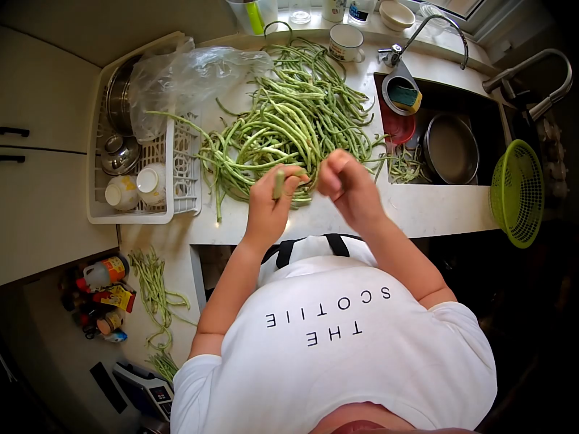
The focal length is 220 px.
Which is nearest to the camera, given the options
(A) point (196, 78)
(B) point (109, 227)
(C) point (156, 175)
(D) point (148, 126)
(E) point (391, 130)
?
(A) point (196, 78)

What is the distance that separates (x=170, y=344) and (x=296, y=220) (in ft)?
2.18

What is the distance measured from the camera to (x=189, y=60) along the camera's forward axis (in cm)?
32.7

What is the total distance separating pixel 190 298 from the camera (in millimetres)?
613

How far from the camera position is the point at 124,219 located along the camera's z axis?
467 mm

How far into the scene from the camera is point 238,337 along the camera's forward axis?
0.24 metres

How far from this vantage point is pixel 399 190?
0.53 metres

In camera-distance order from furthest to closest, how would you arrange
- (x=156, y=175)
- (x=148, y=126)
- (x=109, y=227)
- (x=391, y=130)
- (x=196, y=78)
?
(x=391, y=130) > (x=109, y=227) > (x=156, y=175) > (x=148, y=126) > (x=196, y=78)

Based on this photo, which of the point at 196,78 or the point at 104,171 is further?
the point at 104,171

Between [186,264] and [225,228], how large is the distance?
177 mm

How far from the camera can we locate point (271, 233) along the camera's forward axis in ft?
1.01

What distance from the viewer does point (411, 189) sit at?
523 millimetres

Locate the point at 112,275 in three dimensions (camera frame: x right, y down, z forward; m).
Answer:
(-0.579, 0.198, 0.539)

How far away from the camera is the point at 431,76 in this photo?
47.5 centimetres

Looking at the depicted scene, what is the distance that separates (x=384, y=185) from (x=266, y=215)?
0.37 m

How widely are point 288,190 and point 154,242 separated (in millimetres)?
534

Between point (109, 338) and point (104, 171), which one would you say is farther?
point (109, 338)

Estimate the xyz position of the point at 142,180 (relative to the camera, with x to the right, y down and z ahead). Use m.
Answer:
(-0.350, -0.087, 0.439)

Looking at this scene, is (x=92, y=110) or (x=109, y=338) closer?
(x=92, y=110)

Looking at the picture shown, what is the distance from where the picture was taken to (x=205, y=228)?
23.05 inches

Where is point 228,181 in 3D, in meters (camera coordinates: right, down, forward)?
(-0.159, -0.092, 0.558)

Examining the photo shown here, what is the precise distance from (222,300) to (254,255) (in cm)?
10.0

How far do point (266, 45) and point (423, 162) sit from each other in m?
0.69
